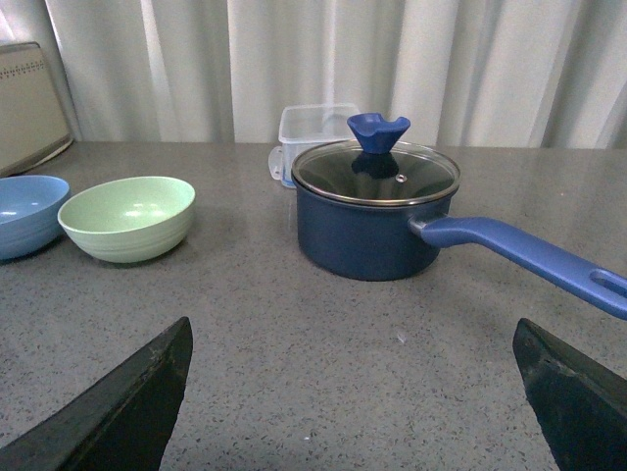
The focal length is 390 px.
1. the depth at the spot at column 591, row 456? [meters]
0.076
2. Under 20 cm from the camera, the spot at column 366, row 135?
no
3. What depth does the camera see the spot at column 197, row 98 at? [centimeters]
72.9
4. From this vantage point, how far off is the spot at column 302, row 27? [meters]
0.673
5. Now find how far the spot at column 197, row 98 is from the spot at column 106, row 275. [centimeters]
45.1
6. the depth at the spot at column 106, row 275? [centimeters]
39.4
